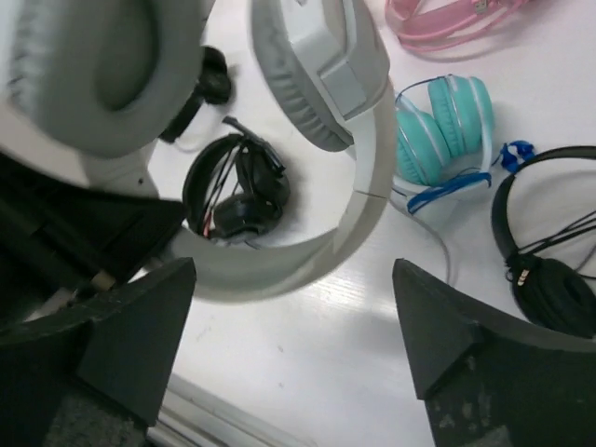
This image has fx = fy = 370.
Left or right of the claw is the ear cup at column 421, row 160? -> Right for the ear cup at column 421, row 160.
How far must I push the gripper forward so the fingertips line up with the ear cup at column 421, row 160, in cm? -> Looks like 20.3 centimetres.
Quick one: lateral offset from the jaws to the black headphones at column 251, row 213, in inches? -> Just about 2.4 inches to the left.
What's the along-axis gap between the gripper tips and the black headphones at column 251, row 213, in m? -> Approx. 0.214 metres.
